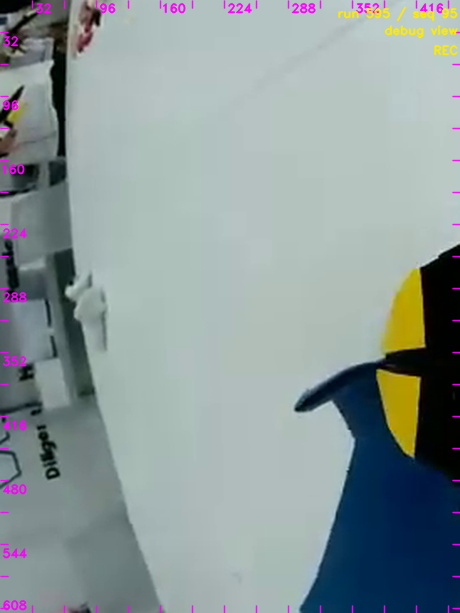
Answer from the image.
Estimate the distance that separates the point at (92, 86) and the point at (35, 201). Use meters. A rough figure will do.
1.27 metres
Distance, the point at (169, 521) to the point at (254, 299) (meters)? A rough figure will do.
0.49 metres
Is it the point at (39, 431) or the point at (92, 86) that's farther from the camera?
the point at (39, 431)
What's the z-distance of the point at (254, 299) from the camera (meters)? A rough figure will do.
0.27 metres
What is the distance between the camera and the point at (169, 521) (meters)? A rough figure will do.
0.55 metres
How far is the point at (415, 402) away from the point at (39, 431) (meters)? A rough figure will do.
2.61 metres
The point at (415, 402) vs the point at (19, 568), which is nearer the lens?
the point at (415, 402)
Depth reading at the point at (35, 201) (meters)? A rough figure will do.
1.63 metres
